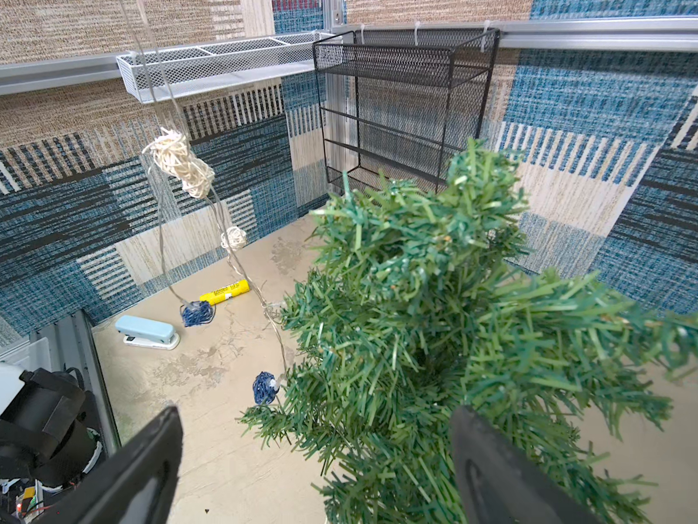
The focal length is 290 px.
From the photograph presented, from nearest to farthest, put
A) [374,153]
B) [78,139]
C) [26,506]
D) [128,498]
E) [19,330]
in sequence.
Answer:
[128,498], [26,506], [78,139], [19,330], [374,153]

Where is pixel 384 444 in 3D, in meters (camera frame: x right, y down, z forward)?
(0.019, 0.097, 0.173)

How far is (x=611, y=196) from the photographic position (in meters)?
0.53

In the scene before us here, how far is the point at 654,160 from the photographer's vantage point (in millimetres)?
480

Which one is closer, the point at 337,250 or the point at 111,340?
the point at 337,250

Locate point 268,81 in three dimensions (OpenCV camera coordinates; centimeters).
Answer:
(-19.0, -39.3, 66.6)

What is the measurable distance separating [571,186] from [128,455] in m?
0.68

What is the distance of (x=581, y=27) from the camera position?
42.3 cm

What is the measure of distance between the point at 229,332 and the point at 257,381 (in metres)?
0.12

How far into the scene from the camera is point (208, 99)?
0.59 metres

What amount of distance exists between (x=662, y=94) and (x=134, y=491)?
660 millimetres

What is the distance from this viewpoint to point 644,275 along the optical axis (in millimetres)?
547

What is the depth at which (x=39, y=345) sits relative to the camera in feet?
1.63

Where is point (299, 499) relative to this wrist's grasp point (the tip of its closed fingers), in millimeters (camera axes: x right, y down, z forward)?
(-50, 214, 254)

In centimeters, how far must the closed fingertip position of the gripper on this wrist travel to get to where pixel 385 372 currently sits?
7.7

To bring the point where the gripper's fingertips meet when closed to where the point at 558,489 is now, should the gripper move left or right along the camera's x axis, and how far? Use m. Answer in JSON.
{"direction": "right", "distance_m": 0.055}

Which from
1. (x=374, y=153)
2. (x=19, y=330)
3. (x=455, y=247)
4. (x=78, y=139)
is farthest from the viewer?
(x=374, y=153)

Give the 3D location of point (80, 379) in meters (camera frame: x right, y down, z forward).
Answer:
(-0.390, 0.159, 0.386)

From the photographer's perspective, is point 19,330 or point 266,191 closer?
point 19,330

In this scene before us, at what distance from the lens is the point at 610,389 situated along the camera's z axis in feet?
0.51

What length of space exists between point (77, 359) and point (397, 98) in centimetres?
82.5

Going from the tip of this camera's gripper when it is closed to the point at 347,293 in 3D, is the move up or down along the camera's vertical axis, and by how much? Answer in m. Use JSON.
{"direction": "up", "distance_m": 0.032}

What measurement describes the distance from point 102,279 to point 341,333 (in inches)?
26.13

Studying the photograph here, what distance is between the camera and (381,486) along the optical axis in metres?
0.17

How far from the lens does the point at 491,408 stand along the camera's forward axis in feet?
0.49

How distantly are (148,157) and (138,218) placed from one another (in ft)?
0.40
